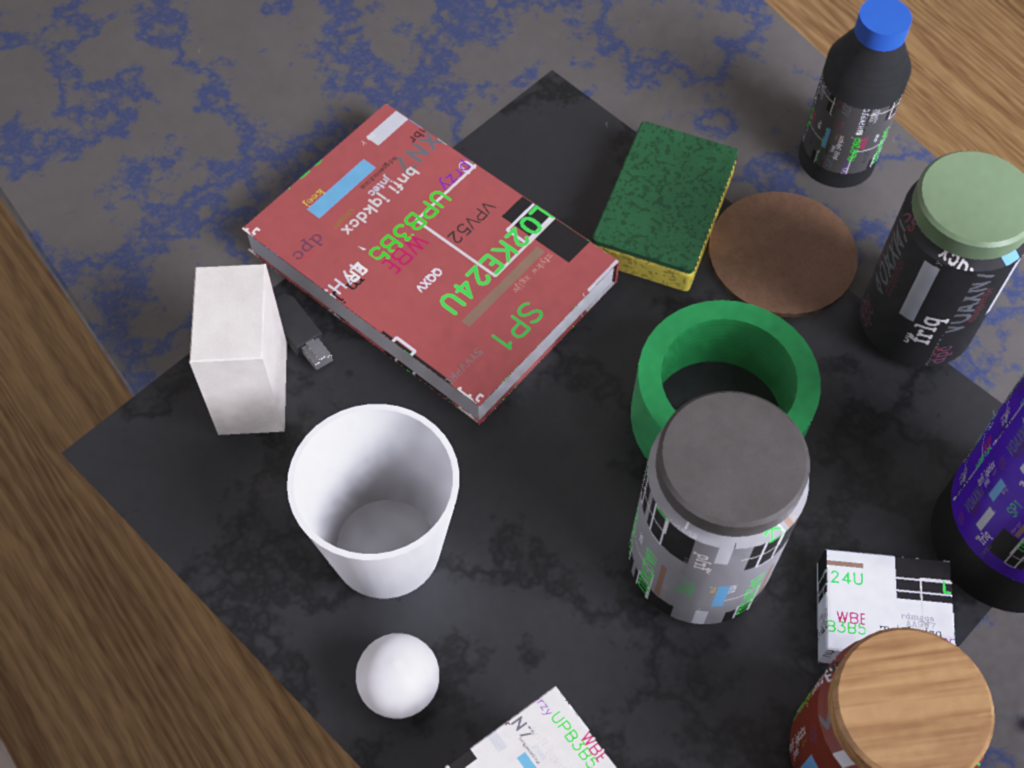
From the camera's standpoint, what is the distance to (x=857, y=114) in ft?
2.671

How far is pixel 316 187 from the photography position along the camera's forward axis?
84.3 centimetres

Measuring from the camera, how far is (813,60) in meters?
0.929

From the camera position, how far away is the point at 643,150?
85.6 centimetres

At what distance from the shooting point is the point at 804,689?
2.343 ft

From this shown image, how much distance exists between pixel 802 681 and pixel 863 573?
0.066 metres

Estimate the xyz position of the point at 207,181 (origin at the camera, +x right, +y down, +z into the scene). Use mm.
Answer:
(-197, -131, 874)

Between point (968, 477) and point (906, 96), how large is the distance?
1.506 metres

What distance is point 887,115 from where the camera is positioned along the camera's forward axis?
0.820m

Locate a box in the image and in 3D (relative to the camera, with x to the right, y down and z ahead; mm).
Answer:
(239,349), at (-144, -18, 713)

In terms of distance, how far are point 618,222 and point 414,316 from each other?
14.0 centimetres

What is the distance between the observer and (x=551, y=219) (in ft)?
2.731

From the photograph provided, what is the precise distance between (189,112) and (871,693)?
0.574 m

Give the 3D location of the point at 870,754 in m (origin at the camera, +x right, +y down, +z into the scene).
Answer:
(0.160, 0.165, 0.602)

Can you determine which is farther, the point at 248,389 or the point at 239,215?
the point at 239,215

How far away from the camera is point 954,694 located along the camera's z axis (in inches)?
24.24

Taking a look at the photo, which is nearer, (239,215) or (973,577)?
(973,577)

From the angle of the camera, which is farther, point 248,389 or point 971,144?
point 971,144

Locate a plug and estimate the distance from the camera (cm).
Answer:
[302, 332], 80.5 cm
